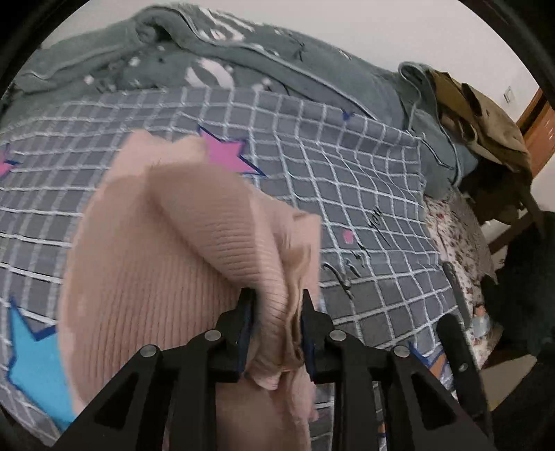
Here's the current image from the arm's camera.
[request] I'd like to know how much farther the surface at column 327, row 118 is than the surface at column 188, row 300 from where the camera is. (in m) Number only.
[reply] 0.223
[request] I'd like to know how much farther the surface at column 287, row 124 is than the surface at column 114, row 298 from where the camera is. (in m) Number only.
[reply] 0.249
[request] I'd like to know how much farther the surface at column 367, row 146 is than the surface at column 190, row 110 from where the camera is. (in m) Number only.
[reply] 0.089
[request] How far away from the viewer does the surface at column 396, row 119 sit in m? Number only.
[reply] 0.380
